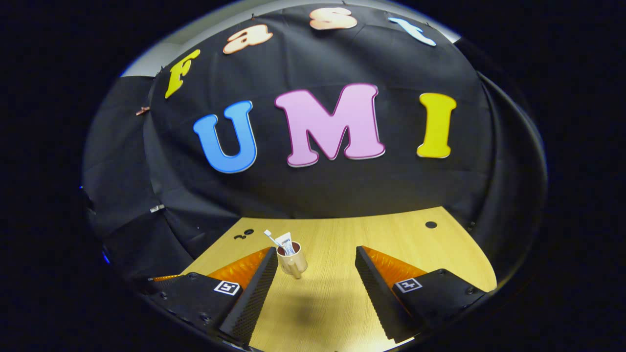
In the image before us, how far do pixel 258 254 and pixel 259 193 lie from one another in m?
0.559

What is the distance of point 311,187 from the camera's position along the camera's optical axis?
60.2 centimetres

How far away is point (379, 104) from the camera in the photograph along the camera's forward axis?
0.420 metres

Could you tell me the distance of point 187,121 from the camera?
489 millimetres

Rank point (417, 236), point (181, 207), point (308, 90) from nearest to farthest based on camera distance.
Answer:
point (308, 90) < point (417, 236) < point (181, 207)

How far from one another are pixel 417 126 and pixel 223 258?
3.258ft

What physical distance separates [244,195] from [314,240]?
386mm

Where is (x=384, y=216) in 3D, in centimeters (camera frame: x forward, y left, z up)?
(68.5, -34.5, -19.4)

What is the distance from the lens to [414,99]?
0.382 m

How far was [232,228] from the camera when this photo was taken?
0.791 metres

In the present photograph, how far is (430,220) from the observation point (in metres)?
0.552

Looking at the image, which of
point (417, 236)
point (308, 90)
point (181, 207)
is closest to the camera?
point (308, 90)

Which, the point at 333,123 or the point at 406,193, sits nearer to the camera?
the point at 333,123

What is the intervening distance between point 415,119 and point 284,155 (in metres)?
0.494

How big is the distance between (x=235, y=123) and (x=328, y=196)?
18.86 inches

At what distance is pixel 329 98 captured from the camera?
43.5cm

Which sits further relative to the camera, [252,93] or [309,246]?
[309,246]

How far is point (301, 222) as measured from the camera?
771mm

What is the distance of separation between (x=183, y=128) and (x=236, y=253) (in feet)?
2.310

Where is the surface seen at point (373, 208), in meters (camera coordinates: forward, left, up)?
(0.620, -0.257, -0.130)

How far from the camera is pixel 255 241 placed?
66.2cm

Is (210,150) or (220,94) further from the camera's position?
(210,150)

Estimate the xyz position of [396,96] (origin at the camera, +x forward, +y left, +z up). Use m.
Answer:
(0.394, -0.275, 0.315)
